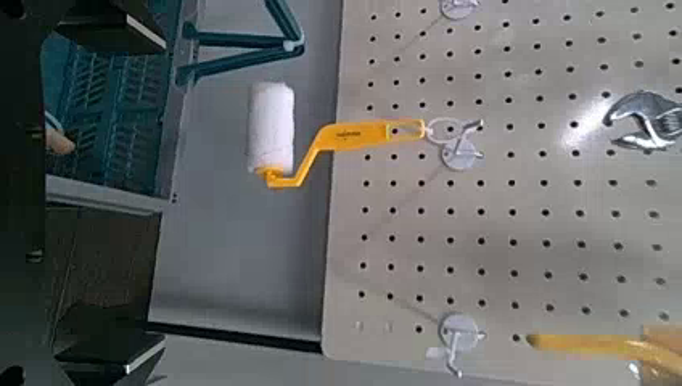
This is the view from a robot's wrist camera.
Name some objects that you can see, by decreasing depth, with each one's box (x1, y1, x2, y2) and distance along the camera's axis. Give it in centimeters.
white hook: [426, 117, 484, 170], 35.3 cm
teal plastic basket: [42, 0, 182, 195], 32.8 cm
white hook: [426, 312, 486, 378], 32.3 cm
beige pegboard: [323, 0, 682, 384], 32.2 cm
yellow handled tool: [256, 119, 426, 188], 30.2 cm
yellow paint roller: [248, 82, 426, 188], 29.8 cm
silver wrench: [603, 90, 682, 151], 23.8 cm
yellow handled tool: [526, 335, 682, 376], 21.9 cm

